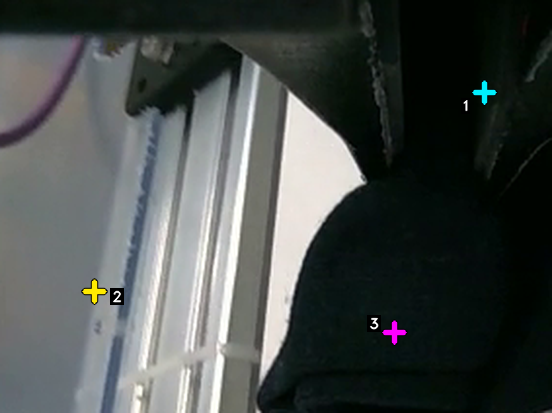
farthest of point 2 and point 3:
point 2
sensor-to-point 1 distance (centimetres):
10
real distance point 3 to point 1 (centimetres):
4
